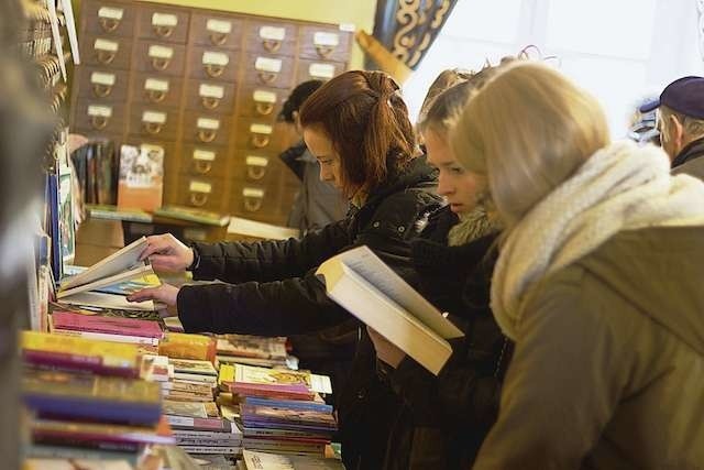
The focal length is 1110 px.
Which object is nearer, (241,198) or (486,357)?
(486,357)

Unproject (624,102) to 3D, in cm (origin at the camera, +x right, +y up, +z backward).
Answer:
(173, 84, -707)

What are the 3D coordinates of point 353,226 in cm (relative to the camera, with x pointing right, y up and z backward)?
(0, 2, -294)

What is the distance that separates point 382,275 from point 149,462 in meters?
0.67

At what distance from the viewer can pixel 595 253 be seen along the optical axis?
5.47ft

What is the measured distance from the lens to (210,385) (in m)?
2.89

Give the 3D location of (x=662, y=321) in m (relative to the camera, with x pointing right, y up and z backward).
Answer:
(0.48, -0.13, -1.71)

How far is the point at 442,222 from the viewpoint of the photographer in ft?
7.86

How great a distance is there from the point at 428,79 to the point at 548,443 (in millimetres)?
5411

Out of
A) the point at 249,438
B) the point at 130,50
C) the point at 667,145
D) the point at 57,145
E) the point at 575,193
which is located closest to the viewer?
the point at 575,193

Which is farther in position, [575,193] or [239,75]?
[239,75]

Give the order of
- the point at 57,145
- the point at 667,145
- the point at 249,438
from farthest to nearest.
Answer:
the point at 667,145 > the point at 57,145 > the point at 249,438

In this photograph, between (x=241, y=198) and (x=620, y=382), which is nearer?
(x=620, y=382)

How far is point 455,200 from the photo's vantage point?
84.9 inches

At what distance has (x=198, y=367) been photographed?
305cm

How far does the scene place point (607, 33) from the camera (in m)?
7.04

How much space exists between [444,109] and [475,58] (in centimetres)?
486

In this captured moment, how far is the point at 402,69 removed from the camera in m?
6.58

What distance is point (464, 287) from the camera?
2133 mm

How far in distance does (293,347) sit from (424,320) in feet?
7.58

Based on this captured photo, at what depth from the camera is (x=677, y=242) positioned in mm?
1718

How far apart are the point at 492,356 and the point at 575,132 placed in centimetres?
56

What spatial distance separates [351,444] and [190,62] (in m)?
3.85
